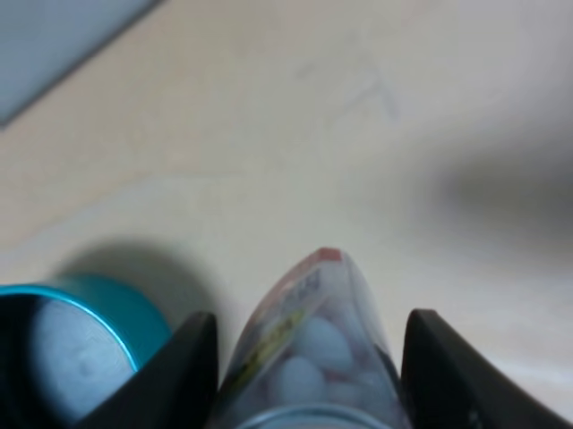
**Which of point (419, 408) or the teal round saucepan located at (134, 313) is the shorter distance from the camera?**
point (419, 408)

